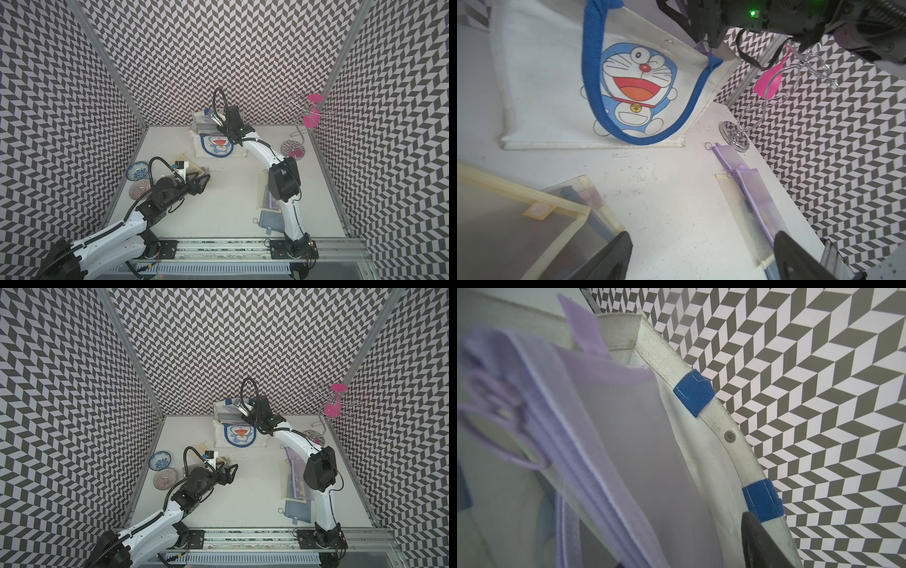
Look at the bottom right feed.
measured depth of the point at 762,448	30.2 centimeters
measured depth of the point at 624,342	13.6 centimeters
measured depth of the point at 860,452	21.9 centimeters
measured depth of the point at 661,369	16.3 centimeters
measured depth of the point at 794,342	22.2 centimeters
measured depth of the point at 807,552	32.0 centimeters
